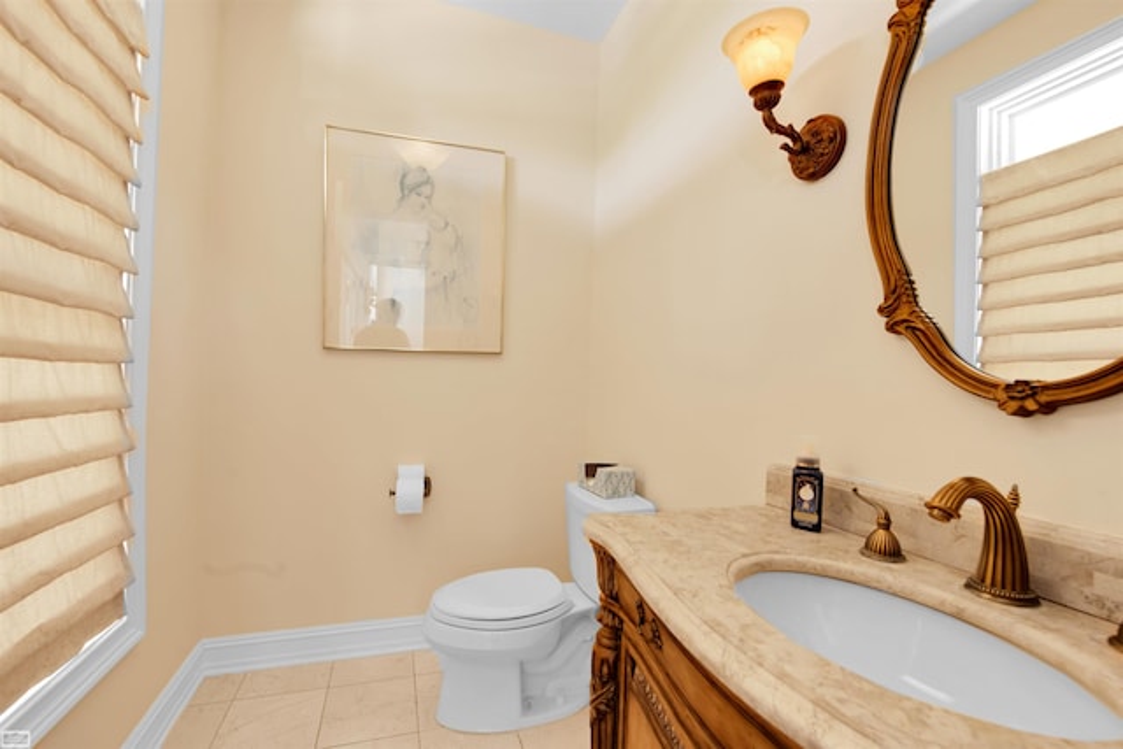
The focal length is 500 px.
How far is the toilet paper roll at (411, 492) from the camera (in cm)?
207.6
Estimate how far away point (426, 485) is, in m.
2.146
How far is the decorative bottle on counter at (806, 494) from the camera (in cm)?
97.2
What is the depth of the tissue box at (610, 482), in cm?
182.5
